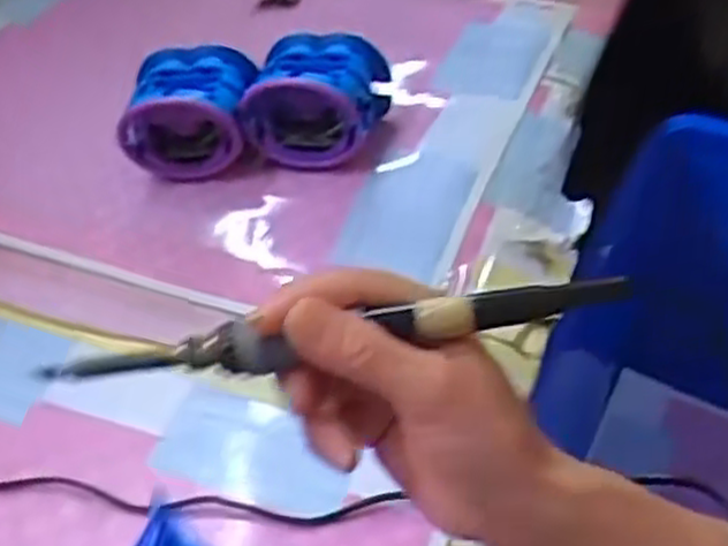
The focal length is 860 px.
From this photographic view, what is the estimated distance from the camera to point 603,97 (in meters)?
0.726

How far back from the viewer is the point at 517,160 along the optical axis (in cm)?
60.1

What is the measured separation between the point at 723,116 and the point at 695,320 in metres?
0.224

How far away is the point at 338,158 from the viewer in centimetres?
58.4

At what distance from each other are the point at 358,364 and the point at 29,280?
34.6 centimetres

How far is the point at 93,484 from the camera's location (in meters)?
0.445

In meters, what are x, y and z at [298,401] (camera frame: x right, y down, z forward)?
(-0.024, 0.047, 0.318)

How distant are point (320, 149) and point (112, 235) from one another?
162 mm

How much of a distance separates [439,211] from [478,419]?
0.281m

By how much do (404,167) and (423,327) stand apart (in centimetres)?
32.0

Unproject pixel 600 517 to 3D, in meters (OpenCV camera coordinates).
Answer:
(0.085, 0.088, 0.317)

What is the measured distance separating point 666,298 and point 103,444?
0.655 m

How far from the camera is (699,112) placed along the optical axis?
839mm

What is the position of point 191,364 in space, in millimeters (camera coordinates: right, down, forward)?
(-63, 33, 311)

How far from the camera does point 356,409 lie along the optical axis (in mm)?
338

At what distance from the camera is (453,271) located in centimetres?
53.2

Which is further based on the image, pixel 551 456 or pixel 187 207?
pixel 187 207

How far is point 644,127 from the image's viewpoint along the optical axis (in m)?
0.811

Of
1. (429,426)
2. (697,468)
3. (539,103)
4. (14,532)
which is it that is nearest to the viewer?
(429,426)

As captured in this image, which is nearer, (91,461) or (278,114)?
(91,461)

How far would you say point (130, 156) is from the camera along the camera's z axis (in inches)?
22.82

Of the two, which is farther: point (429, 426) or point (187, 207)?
point (187, 207)

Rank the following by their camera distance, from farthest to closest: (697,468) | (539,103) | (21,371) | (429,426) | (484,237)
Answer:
(697,468), (539,103), (484,237), (21,371), (429,426)
